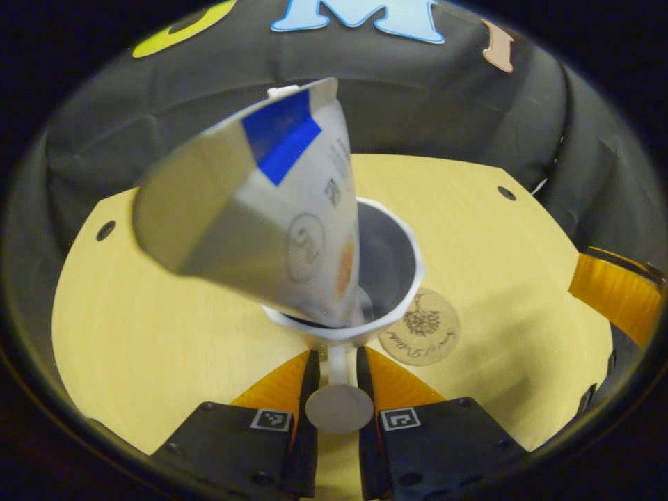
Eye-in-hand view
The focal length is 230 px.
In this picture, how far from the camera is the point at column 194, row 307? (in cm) 19.5 centimeters
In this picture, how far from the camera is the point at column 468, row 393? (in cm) 14.5 centimeters
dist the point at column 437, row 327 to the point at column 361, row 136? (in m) 0.480 meters
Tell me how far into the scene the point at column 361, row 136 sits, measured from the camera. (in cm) 46.3 centimeters
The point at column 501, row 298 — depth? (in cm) 21.5 centimeters
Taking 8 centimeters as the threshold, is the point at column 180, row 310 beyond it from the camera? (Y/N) Y
